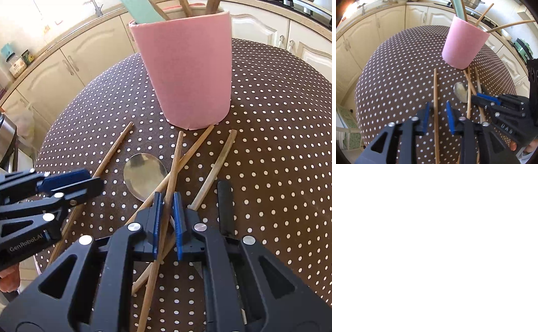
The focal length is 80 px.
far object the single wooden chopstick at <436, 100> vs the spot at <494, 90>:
the spot at <494, 90>
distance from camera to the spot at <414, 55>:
17 centimeters
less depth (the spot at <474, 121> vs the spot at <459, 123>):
the spot at <459, 123>
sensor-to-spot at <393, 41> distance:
18 centimeters
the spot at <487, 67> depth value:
22 centimeters
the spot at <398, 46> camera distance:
17 centimeters
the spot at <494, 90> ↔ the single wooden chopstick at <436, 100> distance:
17 centimeters
